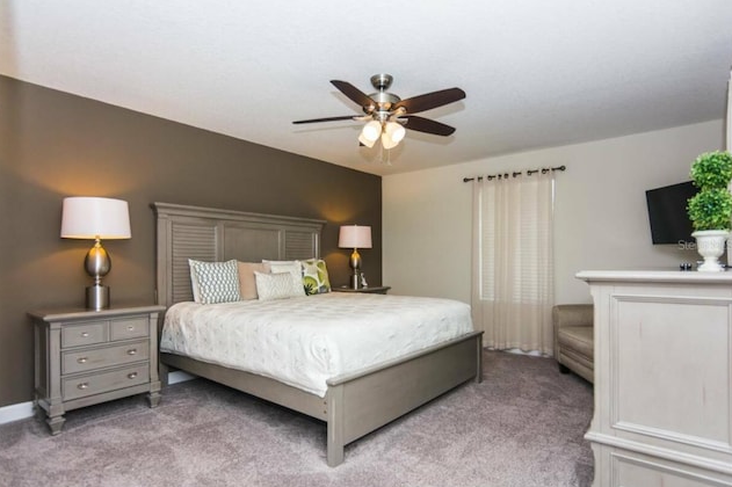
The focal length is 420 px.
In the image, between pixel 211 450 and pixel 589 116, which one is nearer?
pixel 211 450

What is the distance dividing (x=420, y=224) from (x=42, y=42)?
15.3 feet

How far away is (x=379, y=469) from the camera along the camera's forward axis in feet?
7.60

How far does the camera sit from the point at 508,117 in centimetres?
389

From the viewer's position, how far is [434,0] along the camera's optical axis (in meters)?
2.11

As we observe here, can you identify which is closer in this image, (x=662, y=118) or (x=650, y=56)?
(x=650, y=56)

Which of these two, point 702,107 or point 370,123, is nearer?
point 370,123

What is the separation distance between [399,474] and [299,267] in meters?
2.69

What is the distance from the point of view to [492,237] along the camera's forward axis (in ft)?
17.8

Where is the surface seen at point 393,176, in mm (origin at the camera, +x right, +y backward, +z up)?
(432, -6477, 1037)

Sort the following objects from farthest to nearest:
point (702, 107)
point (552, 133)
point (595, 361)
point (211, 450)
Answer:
point (552, 133) → point (702, 107) → point (211, 450) → point (595, 361)

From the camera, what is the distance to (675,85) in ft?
10.4

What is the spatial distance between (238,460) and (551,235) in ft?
13.4

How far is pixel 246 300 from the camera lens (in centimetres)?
389

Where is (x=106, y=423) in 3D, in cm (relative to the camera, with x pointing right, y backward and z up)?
(-184, -294, -128)

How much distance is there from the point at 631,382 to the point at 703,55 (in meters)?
2.25

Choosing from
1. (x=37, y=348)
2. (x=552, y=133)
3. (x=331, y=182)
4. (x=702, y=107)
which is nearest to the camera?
(x=37, y=348)

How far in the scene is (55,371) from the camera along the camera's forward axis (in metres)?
2.78

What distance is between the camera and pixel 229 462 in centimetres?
239

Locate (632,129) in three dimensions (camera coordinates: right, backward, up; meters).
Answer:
(2.70, -4.23, 1.16)

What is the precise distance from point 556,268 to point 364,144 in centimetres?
314

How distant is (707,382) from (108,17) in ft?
10.9

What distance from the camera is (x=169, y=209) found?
12.5 ft
